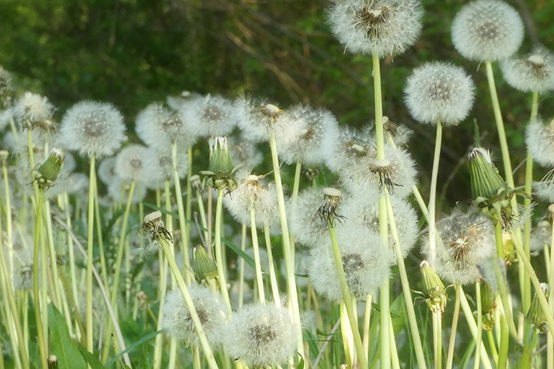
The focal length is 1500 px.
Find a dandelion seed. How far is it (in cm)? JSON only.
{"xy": [375, 15], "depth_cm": 74.5}
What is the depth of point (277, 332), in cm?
76.7
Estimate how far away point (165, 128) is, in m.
1.061
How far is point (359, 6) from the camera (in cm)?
75.2
